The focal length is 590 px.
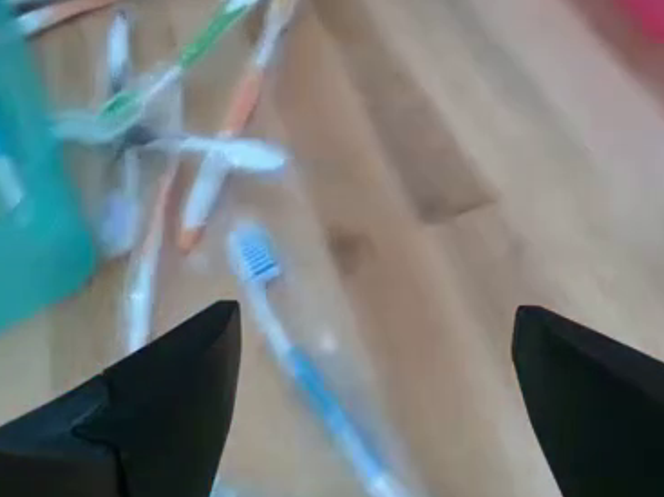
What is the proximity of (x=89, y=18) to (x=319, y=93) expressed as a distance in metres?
0.176

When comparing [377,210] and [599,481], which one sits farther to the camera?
[377,210]

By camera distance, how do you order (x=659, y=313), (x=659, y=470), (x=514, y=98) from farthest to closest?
(x=514, y=98), (x=659, y=313), (x=659, y=470)

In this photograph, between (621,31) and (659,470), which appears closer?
(659,470)

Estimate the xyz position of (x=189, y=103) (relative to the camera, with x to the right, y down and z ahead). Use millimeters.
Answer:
(-80, -81, 326)

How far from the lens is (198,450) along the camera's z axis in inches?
3.26

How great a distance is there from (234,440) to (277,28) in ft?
0.770

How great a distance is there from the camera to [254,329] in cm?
25.2

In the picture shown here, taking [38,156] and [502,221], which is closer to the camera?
[502,221]

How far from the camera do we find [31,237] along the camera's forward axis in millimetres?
235

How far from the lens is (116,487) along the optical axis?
0.058 metres

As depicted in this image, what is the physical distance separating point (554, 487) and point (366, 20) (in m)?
0.262

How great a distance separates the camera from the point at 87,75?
35.2 centimetres

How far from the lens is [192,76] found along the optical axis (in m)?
0.336

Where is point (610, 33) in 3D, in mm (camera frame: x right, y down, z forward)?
(148, -114, 307)

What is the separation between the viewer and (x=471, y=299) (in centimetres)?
24.6

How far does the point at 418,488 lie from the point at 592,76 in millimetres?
216

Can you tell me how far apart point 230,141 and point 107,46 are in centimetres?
12.8

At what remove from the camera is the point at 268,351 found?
24.7 centimetres

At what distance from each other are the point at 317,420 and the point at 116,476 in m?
0.178

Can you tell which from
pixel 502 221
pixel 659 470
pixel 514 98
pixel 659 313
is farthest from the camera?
pixel 514 98

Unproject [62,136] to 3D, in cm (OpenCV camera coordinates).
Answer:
(-15.1, -6.3, 32.3)

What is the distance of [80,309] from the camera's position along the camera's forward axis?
0.270 m
